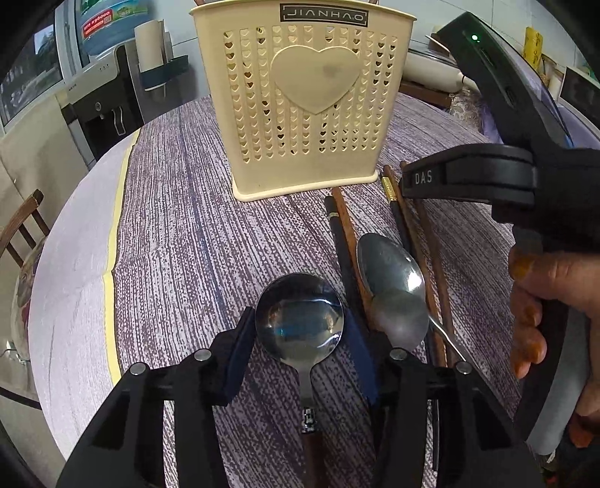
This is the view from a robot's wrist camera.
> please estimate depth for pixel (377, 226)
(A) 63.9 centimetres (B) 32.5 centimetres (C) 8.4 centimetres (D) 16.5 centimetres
(D) 16.5 centimetres
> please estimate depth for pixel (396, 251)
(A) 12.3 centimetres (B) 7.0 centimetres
(A) 12.3 centimetres
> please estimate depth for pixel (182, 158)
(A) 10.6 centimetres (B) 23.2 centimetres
(B) 23.2 centimetres
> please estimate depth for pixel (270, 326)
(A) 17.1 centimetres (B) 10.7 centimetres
(B) 10.7 centimetres
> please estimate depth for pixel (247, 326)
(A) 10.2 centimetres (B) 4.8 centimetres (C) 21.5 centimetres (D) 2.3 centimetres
(A) 10.2 centimetres
